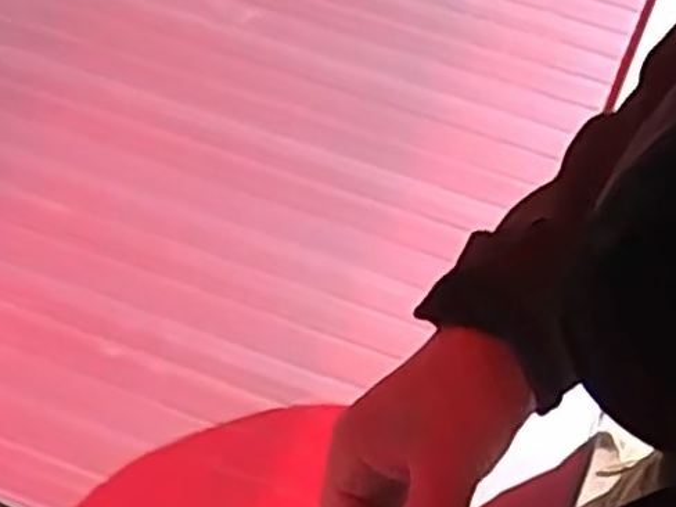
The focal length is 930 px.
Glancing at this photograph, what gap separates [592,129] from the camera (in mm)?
419

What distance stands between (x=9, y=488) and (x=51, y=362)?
3.55 inches

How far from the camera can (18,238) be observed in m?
0.733

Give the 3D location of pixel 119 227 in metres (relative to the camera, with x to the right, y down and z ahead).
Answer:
(-0.156, -0.017, 0.733)

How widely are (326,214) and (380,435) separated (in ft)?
1.136

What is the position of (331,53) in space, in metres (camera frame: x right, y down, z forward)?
(-0.001, -0.164, 0.801)

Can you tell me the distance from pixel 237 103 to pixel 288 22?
0.095m

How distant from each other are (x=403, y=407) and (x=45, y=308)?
15.51 inches

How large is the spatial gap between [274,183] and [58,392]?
21.4cm

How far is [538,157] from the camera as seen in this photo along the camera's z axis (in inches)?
28.03

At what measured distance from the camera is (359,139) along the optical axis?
750 millimetres

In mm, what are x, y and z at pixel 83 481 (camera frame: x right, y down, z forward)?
(-158, 146, 620)

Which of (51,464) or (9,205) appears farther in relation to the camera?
(9,205)

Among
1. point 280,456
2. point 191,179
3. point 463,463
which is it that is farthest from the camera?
point 191,179

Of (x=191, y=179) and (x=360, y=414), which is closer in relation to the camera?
(x=360, y=414)

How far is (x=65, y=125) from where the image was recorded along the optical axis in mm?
781

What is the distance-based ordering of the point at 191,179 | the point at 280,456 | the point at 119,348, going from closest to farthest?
the point at 280,456
the point at 119,348
the point at 191,179

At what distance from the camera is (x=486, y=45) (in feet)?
2.579

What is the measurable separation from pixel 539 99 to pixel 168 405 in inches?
14.52

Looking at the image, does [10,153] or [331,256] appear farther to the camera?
[10,153]

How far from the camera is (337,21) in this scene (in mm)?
817

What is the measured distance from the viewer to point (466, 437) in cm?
37.4

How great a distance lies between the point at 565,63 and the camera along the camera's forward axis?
76.0cm
